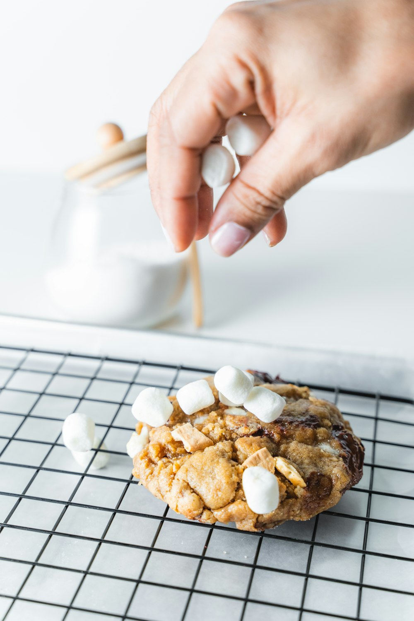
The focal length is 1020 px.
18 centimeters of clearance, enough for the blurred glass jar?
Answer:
yes
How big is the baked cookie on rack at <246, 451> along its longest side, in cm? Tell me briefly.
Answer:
Approximately 8.0 centimeters.
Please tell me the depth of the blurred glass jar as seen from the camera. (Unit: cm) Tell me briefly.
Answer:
Approximately 52.2 centimeters.
